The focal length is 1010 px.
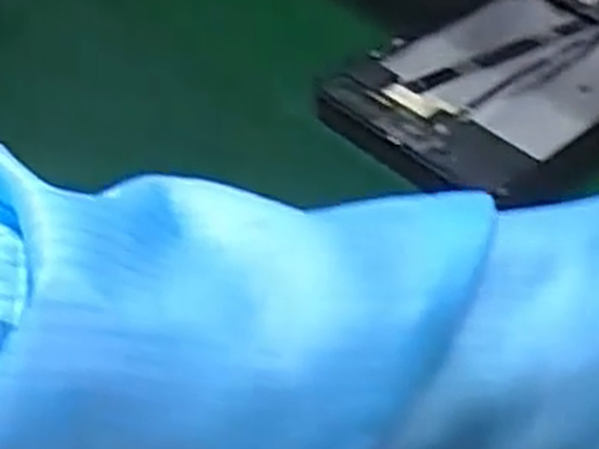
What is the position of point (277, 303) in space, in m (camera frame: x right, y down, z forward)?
(-0.006, 0.021, 0.268)

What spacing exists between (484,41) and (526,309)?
376 mm

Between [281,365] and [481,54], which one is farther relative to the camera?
[481,54]

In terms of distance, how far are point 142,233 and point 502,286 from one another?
10.9 centimetres

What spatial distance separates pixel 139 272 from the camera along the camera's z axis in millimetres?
253

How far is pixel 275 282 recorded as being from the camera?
27.2 centimetres

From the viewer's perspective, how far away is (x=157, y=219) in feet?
0.91

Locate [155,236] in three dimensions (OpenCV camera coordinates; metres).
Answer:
(-0.038, 0.003, 0.270)

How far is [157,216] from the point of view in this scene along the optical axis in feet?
0.91

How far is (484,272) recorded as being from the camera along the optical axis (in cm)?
29.8

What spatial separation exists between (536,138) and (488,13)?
0.13 meters

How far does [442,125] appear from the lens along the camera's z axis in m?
0.58

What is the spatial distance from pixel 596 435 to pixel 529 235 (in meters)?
0.07

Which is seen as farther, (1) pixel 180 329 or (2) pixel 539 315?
(2) pixel 539 315

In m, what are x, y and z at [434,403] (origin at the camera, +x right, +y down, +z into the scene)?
(0.039, 0.052, 0.292)

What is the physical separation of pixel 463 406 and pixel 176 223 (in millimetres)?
100

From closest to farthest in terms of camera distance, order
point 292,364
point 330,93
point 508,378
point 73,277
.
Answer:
point 73,277, point 292,364, point 508,378, point 330,93

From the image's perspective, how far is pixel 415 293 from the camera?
0.927 feet

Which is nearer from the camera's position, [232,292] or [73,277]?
[73,277]

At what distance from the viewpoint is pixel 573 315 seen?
0.996 ft

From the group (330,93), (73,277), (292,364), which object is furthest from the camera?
(330,93)

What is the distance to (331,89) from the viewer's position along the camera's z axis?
60.8cm

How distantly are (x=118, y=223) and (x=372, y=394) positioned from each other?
0.269 ft
